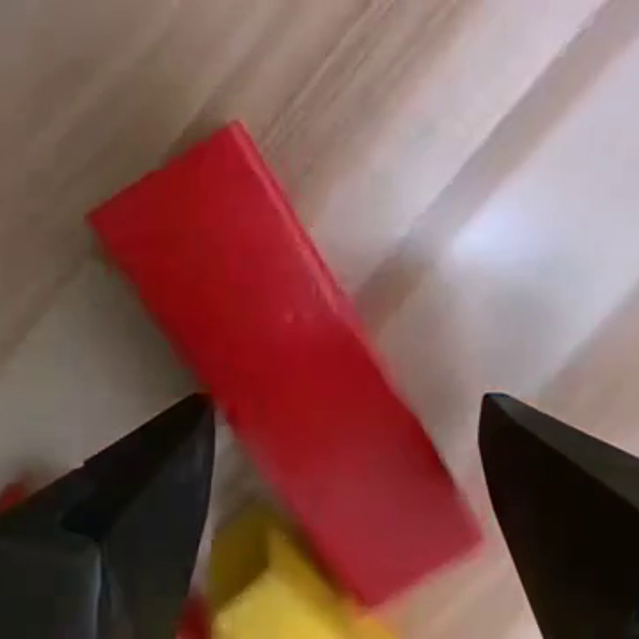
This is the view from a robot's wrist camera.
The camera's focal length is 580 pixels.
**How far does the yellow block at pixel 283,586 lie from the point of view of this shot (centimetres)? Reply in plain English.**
About 9.8 centimeters from the camera.

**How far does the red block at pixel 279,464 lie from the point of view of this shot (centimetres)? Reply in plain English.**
About 10.2 centimeters from the camera.

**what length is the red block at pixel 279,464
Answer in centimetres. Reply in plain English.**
Roughly 8.9 centimeters.

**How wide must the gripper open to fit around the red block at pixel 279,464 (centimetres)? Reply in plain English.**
The red block at pixel 279,464: about 2.8 centimeters.

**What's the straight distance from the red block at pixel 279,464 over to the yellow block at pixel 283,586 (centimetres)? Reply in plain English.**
Straight line: 2.0 centimeters.

